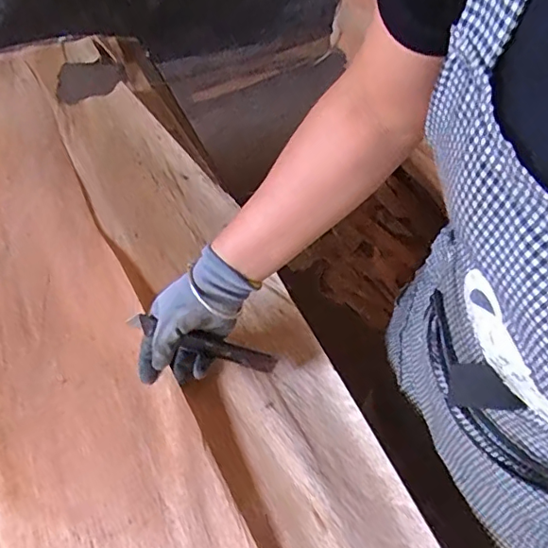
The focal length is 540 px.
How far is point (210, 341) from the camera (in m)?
0.545
